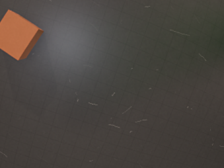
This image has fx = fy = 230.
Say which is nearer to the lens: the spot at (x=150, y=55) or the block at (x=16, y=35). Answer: The block at (x=16, y=35) is nearer the lens.
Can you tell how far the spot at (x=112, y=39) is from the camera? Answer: Roughly 22.5 cm.
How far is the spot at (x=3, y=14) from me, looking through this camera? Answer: I'd estimate 20.5 cm.
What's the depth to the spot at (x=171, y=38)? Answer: Its depth is about 23.3 cm.
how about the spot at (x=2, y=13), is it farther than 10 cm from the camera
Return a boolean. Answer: True
